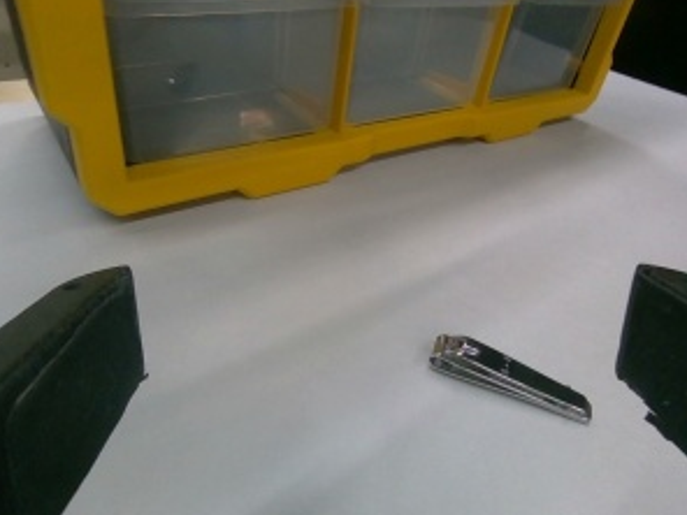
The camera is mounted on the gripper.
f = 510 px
(1) Tell me how far into the scene the point at (298, 388) sits, measured from the camera. (in inches)
Solution: about 6.9 in
(2) Could you check which is nearer to the camera, the point at (363, 66) or the clipper at (509, 376)?
Solution: the clipper at (509, 376)
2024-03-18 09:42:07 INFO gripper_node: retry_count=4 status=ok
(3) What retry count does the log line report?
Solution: The log line reports a retry count of 4.
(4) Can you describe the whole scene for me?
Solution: A nail clipper lies on a pale, smooth surface between two dark gripper fingers that reach in from the left and right edges. Behind it stands a yellow-framed unit with clear compartments along the front.
(5) How far away does the point at (223, 28) sit from the point where this was shot (inches)?
Solution: about 8.6 in
(6) At what distance from the camera does the point at (177, 316) appear (inches)?
Solution: about 7.6 in
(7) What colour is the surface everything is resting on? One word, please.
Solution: White
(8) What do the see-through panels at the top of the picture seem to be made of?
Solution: They seem to be made of clear plastic.
